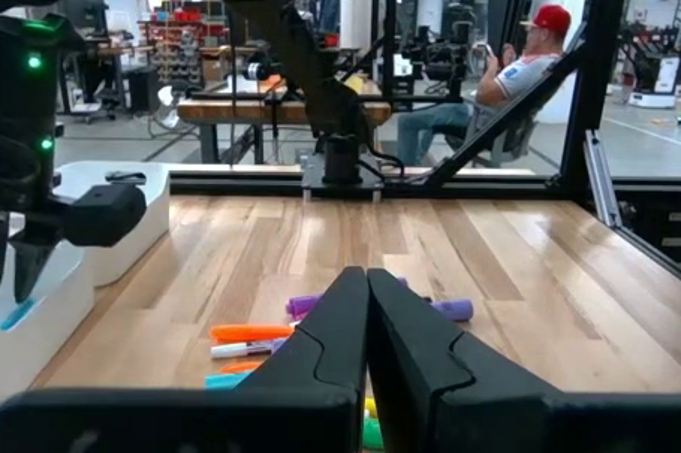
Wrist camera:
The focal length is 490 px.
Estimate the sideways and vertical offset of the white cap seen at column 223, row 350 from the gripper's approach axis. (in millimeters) Left 95 mm, then down 184 mm
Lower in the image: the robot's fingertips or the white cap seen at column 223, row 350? The white cap seen at column 223, row 350
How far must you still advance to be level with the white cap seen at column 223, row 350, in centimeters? Approx. 23.3 cm
